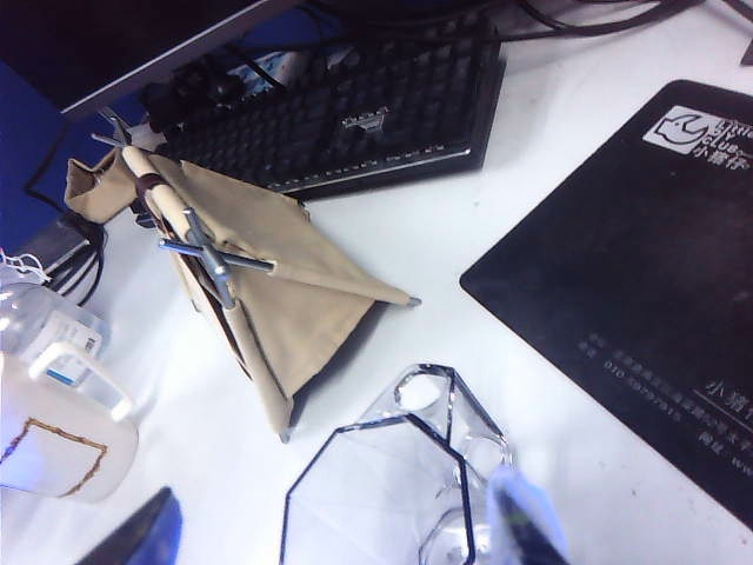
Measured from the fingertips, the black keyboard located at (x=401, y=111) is 14.9 inches away.
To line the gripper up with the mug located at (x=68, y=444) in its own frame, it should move 8.5 inches left and 8.4 inches down.
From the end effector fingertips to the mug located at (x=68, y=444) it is 14.2 inches.
